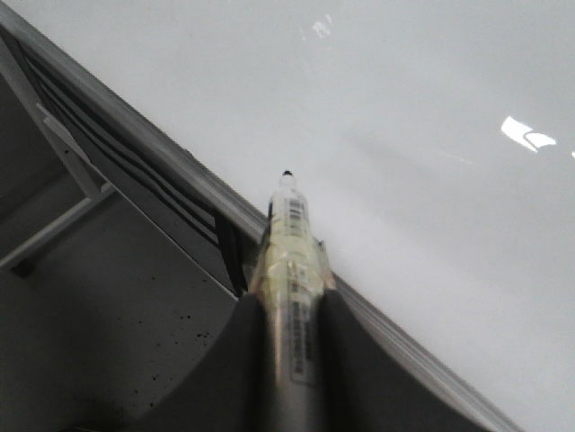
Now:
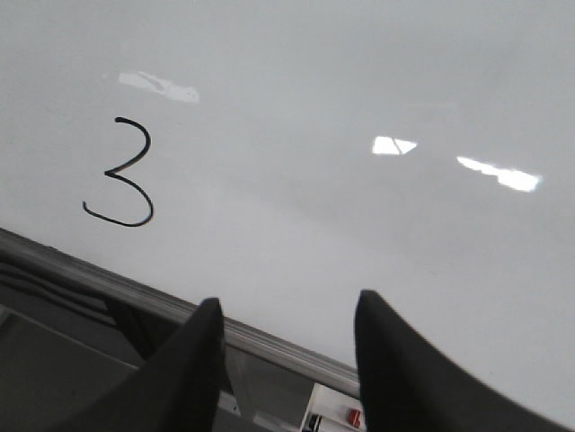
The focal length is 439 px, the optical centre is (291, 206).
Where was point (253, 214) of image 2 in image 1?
[449, 187]
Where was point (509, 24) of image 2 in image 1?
out of view
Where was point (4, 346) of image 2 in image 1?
[104, 219]
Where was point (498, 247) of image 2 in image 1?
out of view
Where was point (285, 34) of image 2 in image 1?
out of view
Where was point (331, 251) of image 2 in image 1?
[549, 269]
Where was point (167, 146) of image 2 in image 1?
[361, 67]
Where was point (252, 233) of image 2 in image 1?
[438, 210]
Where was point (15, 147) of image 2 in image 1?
[178, 25]
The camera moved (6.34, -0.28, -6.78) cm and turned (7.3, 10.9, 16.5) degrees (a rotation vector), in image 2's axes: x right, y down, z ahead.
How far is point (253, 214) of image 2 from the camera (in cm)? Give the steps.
Match in image 1: (449, 187)
Lens distortion: small
Corrected for the turn = (449, 187) rotated by (-7.3, -10.9, -16.5) degrees = (357, 212)
Shift in x = 357 - 253 = 104 px
Pixels from centre = 357 - 291 = 66 px
Depth = (focal length * move right - pixels from centre * move ahead) / shift = (439 * 6.34 - 66 * (-6.78)) / 104 = (2783.26 - (-447.48)) / 104 = 3230.74 / 104 = 31.1 cm
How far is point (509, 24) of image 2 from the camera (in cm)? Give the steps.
Match in image 1: out of view, so can't triangulate
Estimated depth ~ 24.0 cm
